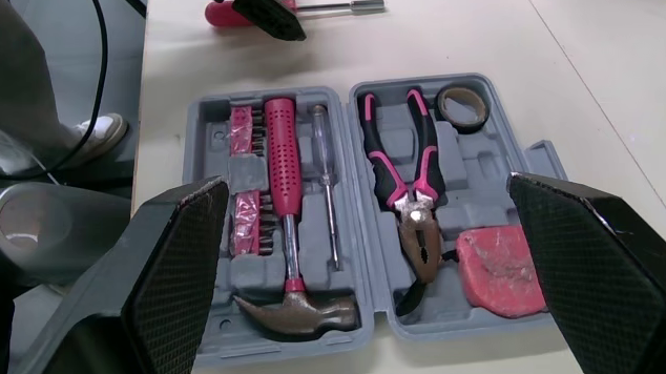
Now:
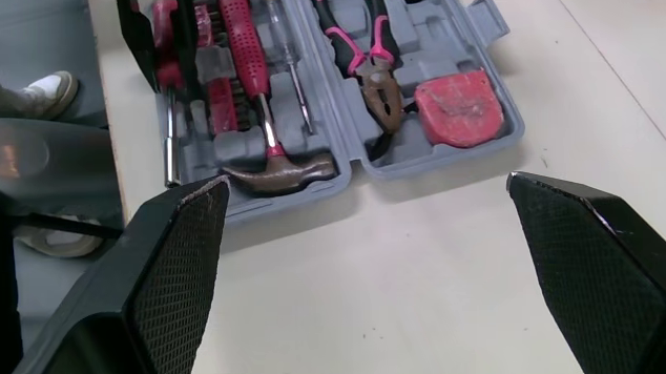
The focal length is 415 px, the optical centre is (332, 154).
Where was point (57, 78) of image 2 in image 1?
[109, 119]
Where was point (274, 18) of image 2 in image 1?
[318, 132]
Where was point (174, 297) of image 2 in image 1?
on the gripper
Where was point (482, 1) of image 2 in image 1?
[542, 147]
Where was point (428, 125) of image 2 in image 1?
[467, 283]
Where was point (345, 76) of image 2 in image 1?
[382, 208]
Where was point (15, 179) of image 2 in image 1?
[31, 249]
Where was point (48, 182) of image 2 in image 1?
[64, 254]
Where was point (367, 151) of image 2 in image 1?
[394, 303]
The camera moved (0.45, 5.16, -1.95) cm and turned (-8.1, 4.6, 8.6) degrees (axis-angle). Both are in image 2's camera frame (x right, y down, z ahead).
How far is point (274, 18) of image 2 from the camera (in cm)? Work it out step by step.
Match in image 1: (318, 132)
Lens distortion: small
With the camera's turn undone = (318, 132) rotated by (8.1, -4.6, -8.6) degrees = (276, 77)
Parallax in y = 77 - 18 = 59 px
Pixels from centre = 77 - 154 = -77 px
Depth = (focal length * move down - pixels from centre * move ahead) / parallax = (415 * 5.16 - (-77) * (-1.95)) / 59 = (2141.4 - 150.15) / 59 = 1991.25 / 59 = 33.8 cm
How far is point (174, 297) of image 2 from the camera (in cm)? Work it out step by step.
Match in image 1: it moves with the camera, so can't triangulate
Estimated depth ~ 6.9 cm
